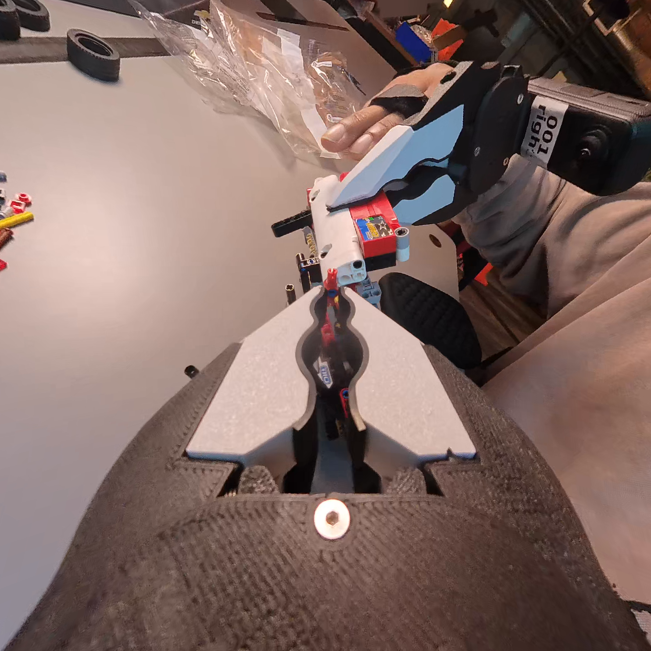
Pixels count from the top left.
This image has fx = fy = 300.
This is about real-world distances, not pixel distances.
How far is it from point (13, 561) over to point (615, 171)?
A string stretched from point (13, 561) to point (615, 171) would measure 355 mm.
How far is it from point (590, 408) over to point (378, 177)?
A string stretched from point (590, 408) to point (378, 177) would measure 269 mm.
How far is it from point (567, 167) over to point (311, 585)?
A string stretched from point (567, 167) to point (311, 585) would measure 254 mm.
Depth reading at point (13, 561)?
The camera is separated from point (13, 561) by 137 mm.
